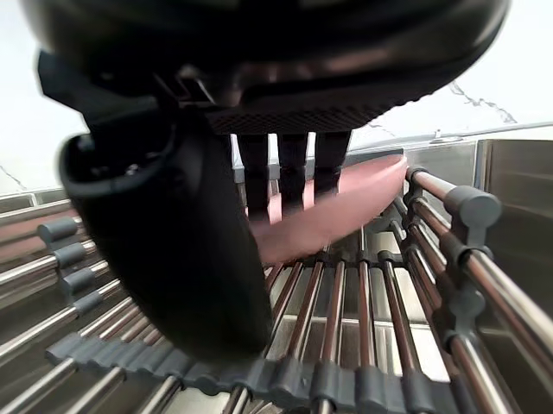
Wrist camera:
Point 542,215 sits 15.0 centimeters from the camera.
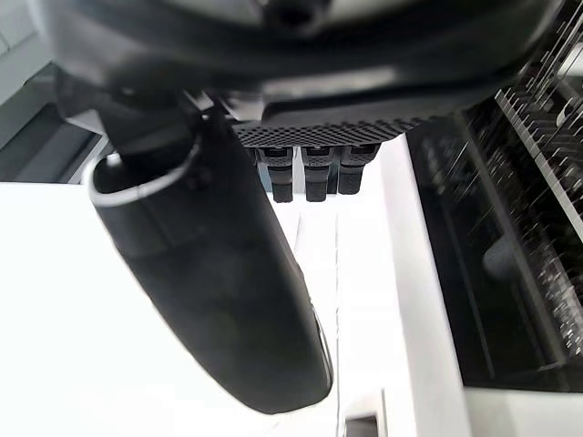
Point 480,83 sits 5.0 centimeters from the camera.
